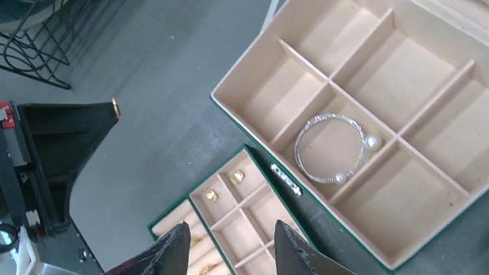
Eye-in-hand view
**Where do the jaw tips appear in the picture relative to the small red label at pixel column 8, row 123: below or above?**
below

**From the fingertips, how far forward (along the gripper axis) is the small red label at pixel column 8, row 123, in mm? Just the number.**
107

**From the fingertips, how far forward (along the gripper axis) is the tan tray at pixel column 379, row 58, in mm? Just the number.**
214

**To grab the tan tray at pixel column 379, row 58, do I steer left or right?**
right

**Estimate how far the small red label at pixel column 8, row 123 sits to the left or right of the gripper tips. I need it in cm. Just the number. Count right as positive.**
-16.4

